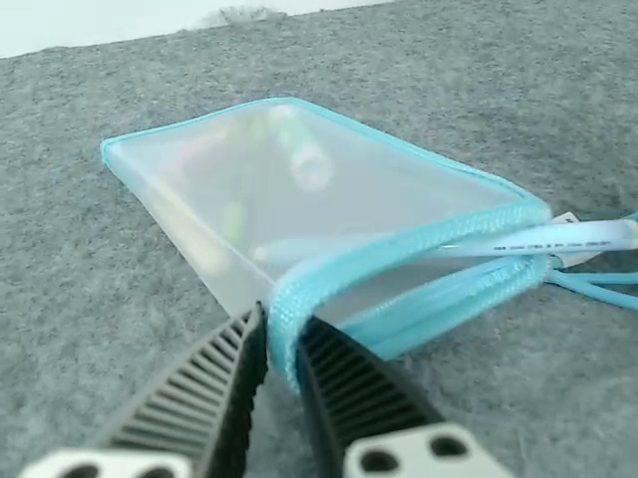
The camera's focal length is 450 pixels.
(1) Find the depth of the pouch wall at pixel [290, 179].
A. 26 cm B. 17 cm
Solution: A. 26 cm
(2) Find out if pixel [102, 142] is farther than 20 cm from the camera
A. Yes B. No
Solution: A. Yes
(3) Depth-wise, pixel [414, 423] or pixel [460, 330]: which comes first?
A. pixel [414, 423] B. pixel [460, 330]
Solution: A. pixel [414, 423]
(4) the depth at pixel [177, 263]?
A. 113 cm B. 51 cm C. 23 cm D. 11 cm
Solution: C. 23 cm
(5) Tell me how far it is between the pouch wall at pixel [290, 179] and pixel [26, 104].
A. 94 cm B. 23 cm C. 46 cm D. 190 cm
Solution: B. 23 cm
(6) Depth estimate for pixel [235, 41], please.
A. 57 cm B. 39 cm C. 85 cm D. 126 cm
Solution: B. 39 cm
